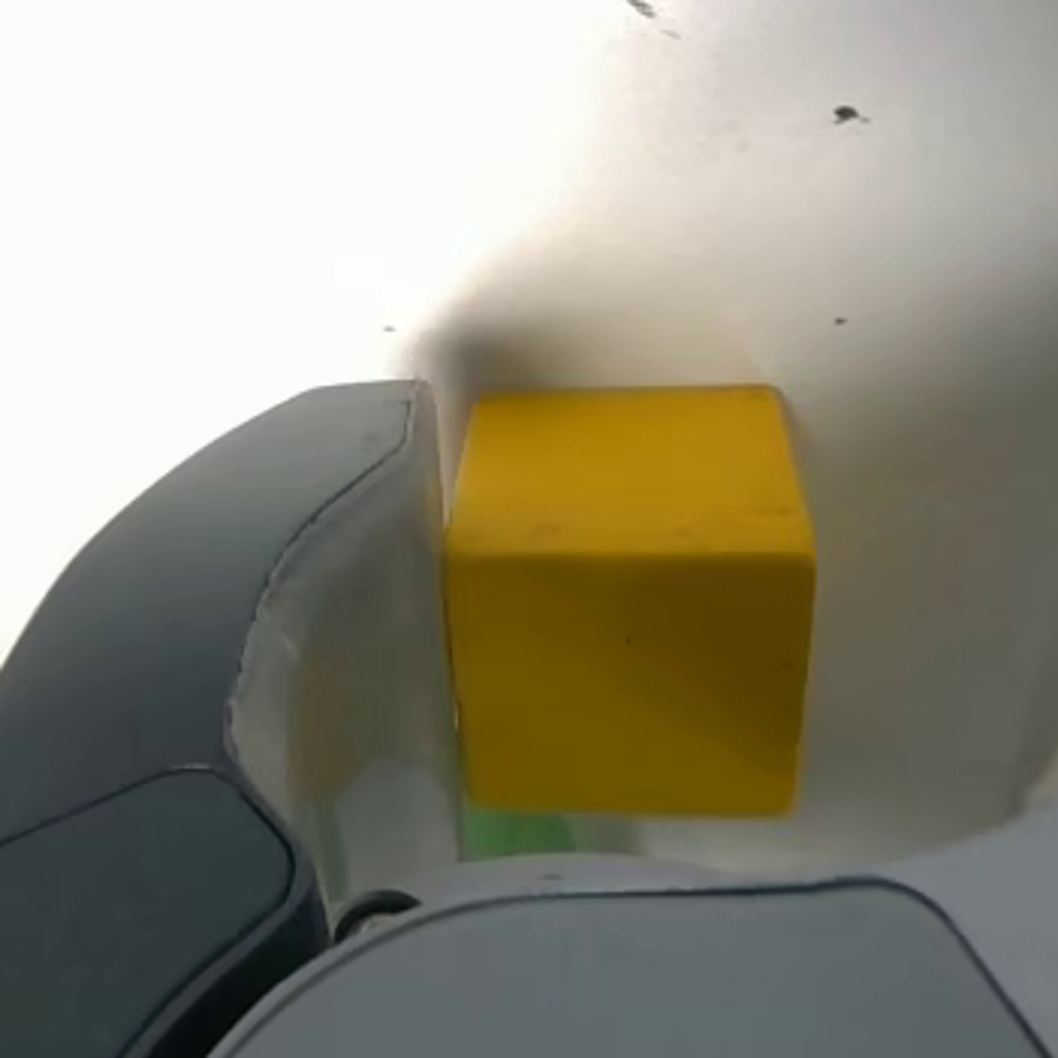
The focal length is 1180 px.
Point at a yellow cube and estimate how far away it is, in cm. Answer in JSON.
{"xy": [628, 547], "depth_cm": 12.3}
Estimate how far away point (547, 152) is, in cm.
14.5
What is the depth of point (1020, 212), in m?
0.141
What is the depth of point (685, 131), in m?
0.141
